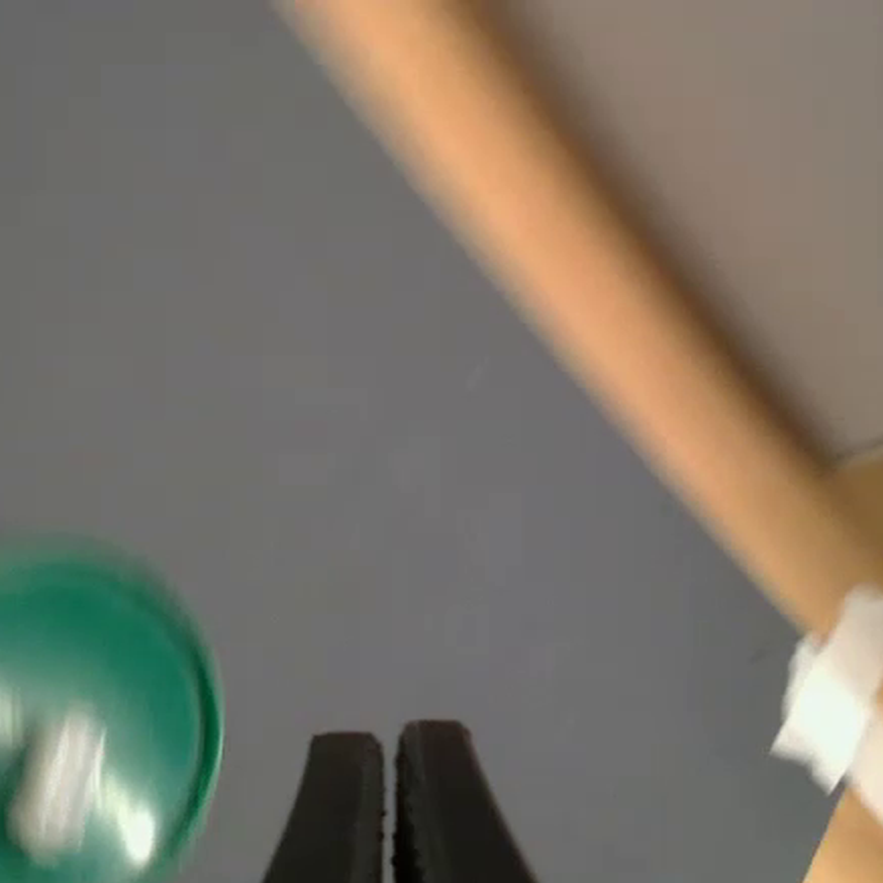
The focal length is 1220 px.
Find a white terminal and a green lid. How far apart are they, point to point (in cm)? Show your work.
White terminal: at (55, 797), depth ≈ 28.8 cm
Green lid: at (19, 635), depth ≈ 29.3 cm
Difference in the image plane ≈ 3.8 cm
Depth difference = 29.3 − 28.8 = 0.5 cm
Total distance = √(difference in the image plane² + depth difference²) = √(3.8² + 0.5²) = 3.8 cm
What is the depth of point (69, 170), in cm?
32.5
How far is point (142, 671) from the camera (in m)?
0.305
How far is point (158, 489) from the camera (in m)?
0.319
